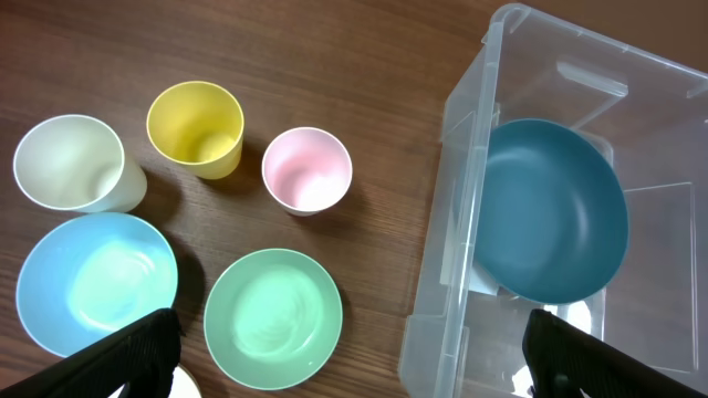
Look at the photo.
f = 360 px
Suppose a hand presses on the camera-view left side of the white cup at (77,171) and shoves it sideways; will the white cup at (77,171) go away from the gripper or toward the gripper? toward the gripper
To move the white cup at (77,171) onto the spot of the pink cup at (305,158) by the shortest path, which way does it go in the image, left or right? right
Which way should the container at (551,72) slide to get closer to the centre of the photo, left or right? left
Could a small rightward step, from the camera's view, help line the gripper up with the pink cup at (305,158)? no
